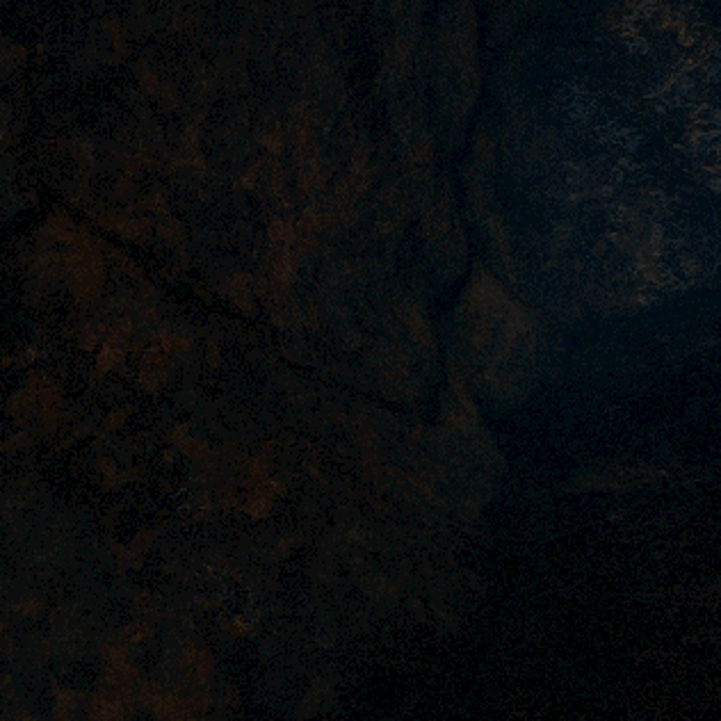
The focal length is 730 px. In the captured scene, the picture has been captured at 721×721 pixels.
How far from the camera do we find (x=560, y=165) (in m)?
7.43

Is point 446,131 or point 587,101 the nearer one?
point 446,131

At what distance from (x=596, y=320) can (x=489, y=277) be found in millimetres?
1506

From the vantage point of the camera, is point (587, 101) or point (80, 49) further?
point (587, 101)

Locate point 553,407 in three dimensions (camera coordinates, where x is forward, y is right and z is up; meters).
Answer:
(5.95, 1.38, -0.30)

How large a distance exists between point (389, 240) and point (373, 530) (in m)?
2.80

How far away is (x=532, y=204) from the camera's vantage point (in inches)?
294

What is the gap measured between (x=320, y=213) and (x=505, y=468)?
6.88ft

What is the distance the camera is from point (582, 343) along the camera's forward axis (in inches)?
278

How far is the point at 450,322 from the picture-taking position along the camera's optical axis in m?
6.37

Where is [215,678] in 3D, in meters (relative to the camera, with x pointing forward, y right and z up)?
(3.23, -0.64, -1.34)

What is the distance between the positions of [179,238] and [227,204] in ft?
1.97

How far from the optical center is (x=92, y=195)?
3.45 meters

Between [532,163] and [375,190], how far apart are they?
2.31 metres

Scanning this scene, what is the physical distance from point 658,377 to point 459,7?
3283 millimetres

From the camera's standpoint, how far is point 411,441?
188 inches

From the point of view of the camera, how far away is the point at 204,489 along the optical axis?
344 cm

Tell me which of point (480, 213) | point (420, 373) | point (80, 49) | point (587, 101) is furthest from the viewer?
point (587, 101)

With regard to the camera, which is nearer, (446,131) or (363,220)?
(363,220)

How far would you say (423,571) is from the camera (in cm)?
358

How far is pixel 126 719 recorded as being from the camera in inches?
116

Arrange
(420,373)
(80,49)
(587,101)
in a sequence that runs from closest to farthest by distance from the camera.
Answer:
1. (80,49)
2. (420,373)
3. (587,101)

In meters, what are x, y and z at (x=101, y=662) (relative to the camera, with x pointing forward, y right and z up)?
(2.98, -1.06, -1.22)
